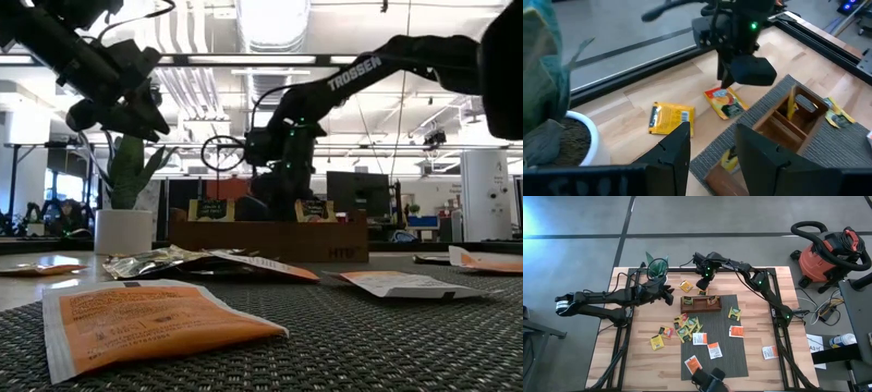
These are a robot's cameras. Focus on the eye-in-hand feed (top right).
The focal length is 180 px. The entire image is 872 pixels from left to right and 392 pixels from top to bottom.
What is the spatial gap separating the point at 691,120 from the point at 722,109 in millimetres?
67

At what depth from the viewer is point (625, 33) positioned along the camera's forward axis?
5.990ft

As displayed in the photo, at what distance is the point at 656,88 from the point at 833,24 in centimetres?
368.1

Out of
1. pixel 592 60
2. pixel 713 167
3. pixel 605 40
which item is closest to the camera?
pixel 713 167

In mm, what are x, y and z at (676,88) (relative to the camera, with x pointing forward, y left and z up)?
(360, 46, 23)

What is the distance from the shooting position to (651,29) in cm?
195.2

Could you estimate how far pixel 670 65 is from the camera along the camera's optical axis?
0.389 meters

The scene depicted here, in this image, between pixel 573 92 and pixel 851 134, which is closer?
pixel 573 92

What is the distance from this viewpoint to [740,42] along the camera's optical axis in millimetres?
273

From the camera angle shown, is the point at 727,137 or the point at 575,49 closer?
the point at 727,137

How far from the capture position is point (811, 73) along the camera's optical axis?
0.482 meters

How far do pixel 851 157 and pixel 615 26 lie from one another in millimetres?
2132

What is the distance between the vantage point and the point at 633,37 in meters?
1.811

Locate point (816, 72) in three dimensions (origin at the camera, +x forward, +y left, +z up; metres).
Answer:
(0.489, -0.328, 0.075)

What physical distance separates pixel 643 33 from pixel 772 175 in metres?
2.059

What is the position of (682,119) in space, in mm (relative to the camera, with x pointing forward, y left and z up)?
(311, 28, -35)

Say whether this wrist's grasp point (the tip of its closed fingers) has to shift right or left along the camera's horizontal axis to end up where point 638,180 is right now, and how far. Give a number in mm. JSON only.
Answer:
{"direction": "left", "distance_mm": 22}

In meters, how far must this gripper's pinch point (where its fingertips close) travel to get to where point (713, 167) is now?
0.129

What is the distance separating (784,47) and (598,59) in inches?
59.78

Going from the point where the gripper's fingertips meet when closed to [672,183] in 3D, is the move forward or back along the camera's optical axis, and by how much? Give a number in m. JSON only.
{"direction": "back", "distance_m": 0.049}

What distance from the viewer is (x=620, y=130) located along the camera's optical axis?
28.4 centimetres

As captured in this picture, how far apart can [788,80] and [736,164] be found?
30.2cm

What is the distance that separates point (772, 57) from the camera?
493 millimetres

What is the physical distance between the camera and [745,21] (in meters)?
0.254

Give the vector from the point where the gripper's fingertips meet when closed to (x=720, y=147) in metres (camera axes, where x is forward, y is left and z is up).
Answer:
(0.188, -0.026, -0.060)

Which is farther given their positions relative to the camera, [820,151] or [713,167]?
[820,151]

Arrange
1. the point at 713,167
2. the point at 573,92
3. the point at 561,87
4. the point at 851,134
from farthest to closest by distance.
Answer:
1. the point at 851,134
2. the point at 573,92
3. the point at 713,167
4. the point at 561,87
